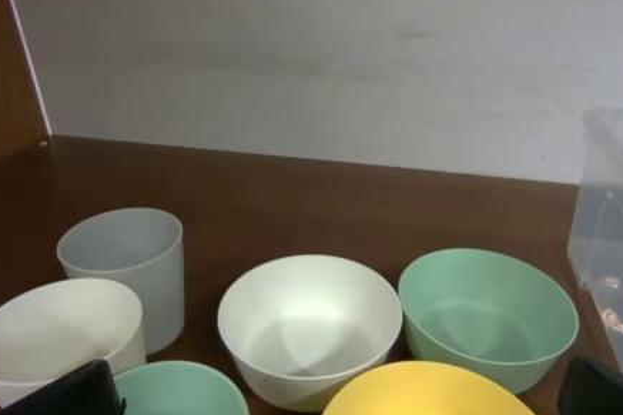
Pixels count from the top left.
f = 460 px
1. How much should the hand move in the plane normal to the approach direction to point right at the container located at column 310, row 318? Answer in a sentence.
The gripper should go 0.027 m left and 0.151 m down.
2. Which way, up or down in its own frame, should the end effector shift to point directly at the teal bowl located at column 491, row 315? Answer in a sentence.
In the tool frame, pointing straight at the teal bowl located at column 491, row 315 requires the gripper to move down.
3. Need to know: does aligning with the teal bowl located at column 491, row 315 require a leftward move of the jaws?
No.
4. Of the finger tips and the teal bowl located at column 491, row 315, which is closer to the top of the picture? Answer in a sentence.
The teal bowl located at column 491, row 315 is nearer the top of the picture than the finger tips.
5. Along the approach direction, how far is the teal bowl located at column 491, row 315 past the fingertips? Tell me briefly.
0.225 m.
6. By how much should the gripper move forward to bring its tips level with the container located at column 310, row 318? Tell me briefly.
0.213 m in the pointing direction.
